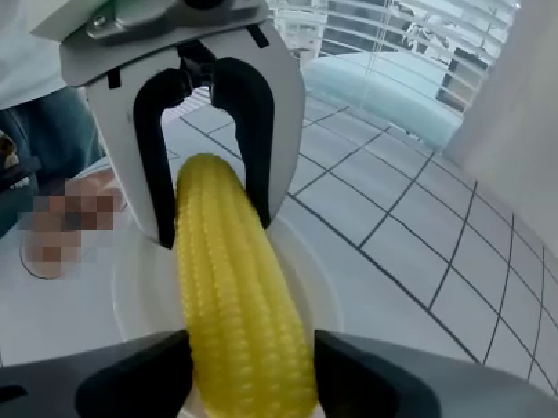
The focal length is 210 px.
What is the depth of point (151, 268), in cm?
14.1
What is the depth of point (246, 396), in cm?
6.1
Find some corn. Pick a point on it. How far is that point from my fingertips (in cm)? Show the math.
Where the fingertips would meet: pixel (239, 331), depth ≈ 10.7 cm
Corn: pixel (250, 355), depth ≈ 6.8 cm
Ahead = object depth − fingertip depth = 6.8 − 10.7 = -3.9 cm
Right of the fingertips ≈ 0.6 cm
Down from the fingertips ≈ -1.0 cm
Straight-line distance = √(ahead² + right² + down²) = √((-3.9)² + 0.6² + (-1.0)²) = 4.1 cm
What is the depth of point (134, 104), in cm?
8.3
